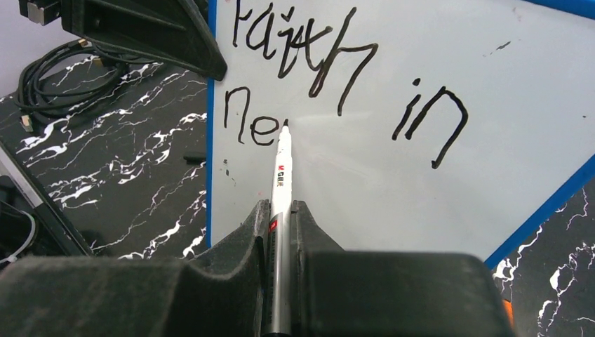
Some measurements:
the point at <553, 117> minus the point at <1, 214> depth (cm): -19
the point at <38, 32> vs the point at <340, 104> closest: point at <340, 104>
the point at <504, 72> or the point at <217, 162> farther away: point at <217, 162>
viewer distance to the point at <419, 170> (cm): 17
